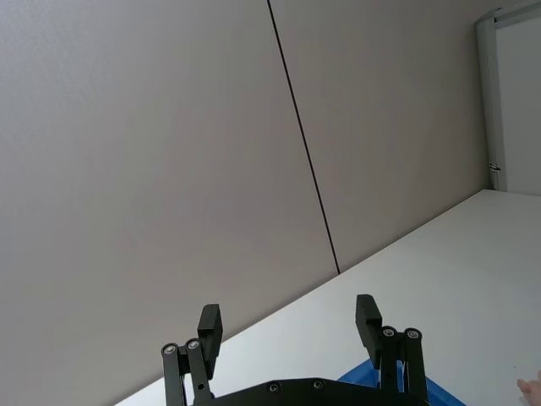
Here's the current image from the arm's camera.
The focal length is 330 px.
Q1. Which sits closer to the camera, the surface at 259,69 or the surface at 143,19, in this frame? Reply in plain English.
A1. Between the surface at 259,69 and the surface at 143,19, the one more in the foreground is the surface at 143,19.

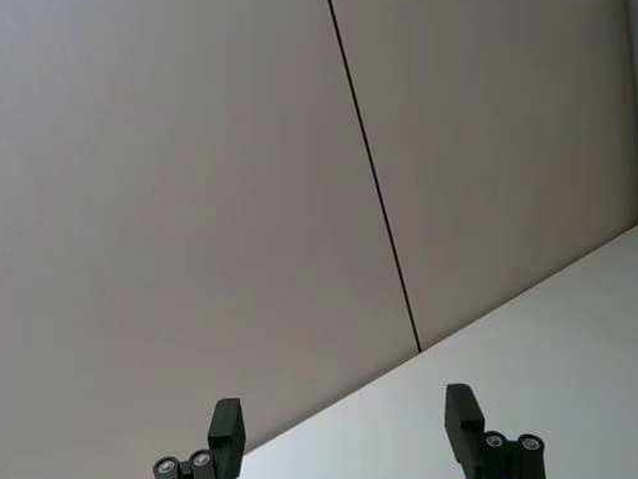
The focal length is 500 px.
Q2. Which sits closer to the camera, the surface at 42,69 or the surface at 307,389, in this frame? Reply in plain English.
A2. Between the surface at 42,69 and the surface at 307,389, the one more in the foreground is the surface at 42,69.

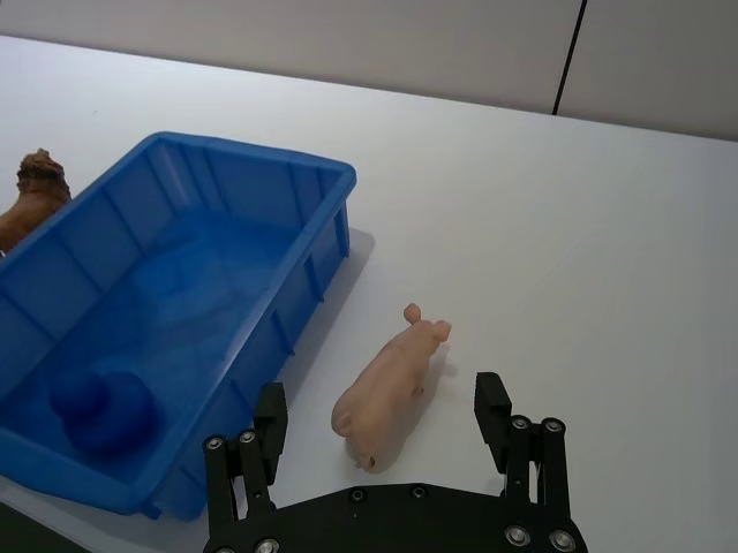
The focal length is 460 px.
Q3. Which sits closer to the camera, the surface at 541,430 or the surface at 371,495, in this frame? Reply in plain English.
A3. Between the surface at 541,430 and the surface at 371,495, the one more in the foreground is the surface at 371,495.

